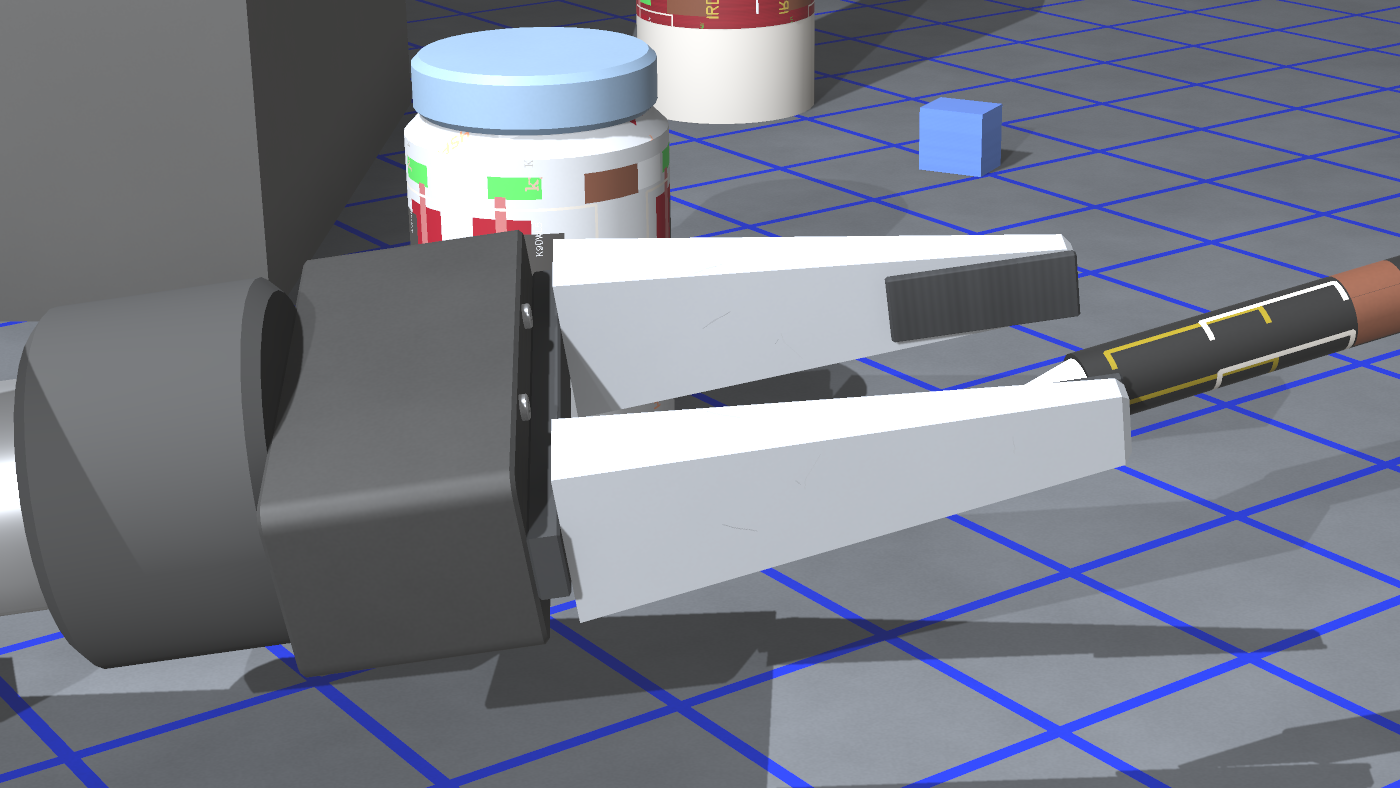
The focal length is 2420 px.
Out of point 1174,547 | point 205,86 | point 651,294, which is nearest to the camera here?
point 651,294

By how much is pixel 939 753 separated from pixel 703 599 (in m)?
0.091

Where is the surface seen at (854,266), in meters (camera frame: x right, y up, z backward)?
(0.031, 0.026, -0.484)

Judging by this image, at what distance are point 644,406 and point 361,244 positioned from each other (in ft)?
0.820

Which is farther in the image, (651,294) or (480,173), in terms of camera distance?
(480,173)

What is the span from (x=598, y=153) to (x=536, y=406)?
151 millimetres

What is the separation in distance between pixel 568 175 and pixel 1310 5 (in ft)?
2.389

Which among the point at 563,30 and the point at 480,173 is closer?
the point at 480,173

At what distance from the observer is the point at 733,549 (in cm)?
43.8

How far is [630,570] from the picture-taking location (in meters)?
0.436

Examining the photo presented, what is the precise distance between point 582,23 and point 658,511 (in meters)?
0.808

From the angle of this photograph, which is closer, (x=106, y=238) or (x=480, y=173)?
(x=480, y=173)

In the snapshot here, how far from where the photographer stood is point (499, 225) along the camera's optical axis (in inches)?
23.73

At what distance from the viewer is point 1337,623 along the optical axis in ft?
1.819

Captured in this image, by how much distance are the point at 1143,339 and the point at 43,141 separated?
42.4cm

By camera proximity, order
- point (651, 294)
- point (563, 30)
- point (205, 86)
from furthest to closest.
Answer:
point (205, 86) → point (563, 30) → point (651, 294)

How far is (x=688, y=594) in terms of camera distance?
0.574m

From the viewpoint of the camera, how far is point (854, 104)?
103.9 centimetres

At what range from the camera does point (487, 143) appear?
0.599 m

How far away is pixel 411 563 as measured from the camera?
427mm

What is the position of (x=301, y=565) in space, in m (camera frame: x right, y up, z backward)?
(-0.070, -0.030, -0.426)

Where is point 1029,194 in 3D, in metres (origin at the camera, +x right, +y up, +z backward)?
(0.123, 0.074, -0.900)

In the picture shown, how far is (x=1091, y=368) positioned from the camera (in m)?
0.448
